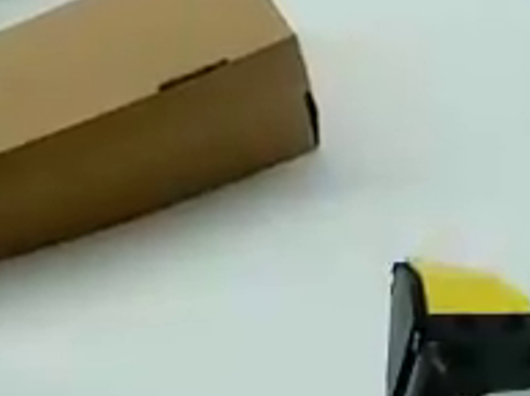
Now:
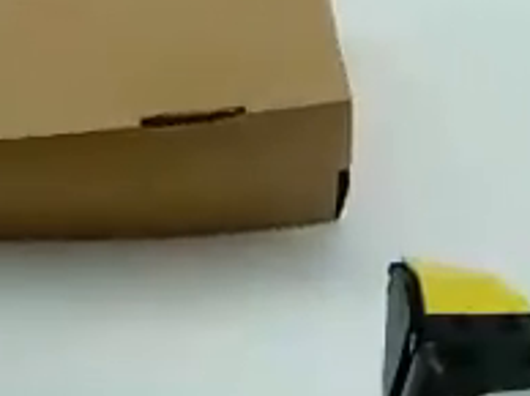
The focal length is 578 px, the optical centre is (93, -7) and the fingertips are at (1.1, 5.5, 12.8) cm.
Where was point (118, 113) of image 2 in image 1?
[137, 91]
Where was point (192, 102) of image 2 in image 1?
[188, 67]
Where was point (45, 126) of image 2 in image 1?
[85, 116]
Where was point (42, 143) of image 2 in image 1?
[83, 129]
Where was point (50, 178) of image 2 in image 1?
[92, 163]
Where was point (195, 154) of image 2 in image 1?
[197, 113]
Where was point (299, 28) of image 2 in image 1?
[245, 7]
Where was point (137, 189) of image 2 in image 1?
[155, 160]
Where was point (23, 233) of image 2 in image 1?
[72, 231]
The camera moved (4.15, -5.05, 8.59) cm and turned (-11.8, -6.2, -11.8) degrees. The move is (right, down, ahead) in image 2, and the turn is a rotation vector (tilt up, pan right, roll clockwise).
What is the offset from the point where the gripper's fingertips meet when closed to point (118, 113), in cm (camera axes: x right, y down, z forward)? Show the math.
Same point in image 1: (137, 91)
Lens distortion: small
Without the rotation = (137, 91) rotated by (11.8, 6.2, 11.8) degrees = (190, -14)
Parallax in y = -14 − 113 = -127 px
Pixels from centre = -14 − (-7) = -7 px
Depth = (focal length × move down − pixels from centre × move ahead) ÷ parallax = (578 × (-5.05) − (-7) × 8.59) ÷ (-127) = (-2918.9 − (-60.13)) ÷ (-127) = -2858.77 ÷ (-127) = 22.5 cm
Right of the camera = (x − centre x) × depth ÷ focal length = (118 − 93) × 22.5 ÷ 578 = 1.0 cm
Down from the camera = (y − centre y) × depth ÷ focal length = (113 − (-7)) × 22.5 ÷ 578 = 4.7 cm
From the fingertips = (right, down, depth) − fingertips = (1.0, 4.7, 22.5) − (1.1, 5.5, 12.8) = (-0.1, -0.8, 9.7) cm
Would the fingertips close on that exact spot? no
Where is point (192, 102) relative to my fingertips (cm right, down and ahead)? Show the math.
Same point in image 1: (188, 67)
Lens distortion: small
Without the rotation = (188, 67) rotated by (11.8, 6.2, 11.8) degrees = (247, -27)
Parallax in y = -27 − 102 = -129 px
Pixels from centre = -27 − (-7) = -20 px
Depth = (focal length × move down − pixels from centre × move ahead) ÷ parallax = (578 × (-5.05) − (-20) × 8.59) ÷ (-129) = (-2918.9 − (-171.8)) ÷ (-129) = -2747.1 ÷ (-129) = 21.3 cm
Right of the camera ≈ 3.8 cm
Down from the camera ≈ 4.1 cm
From the fingertips = (right, down, depth) − fingertips = (3.8, 4.1, 21.3) − (1.1, 5.5, 12.8) = (2.7, -1.4, 8.5) cm
Would the fingertips close on that exact spot? no
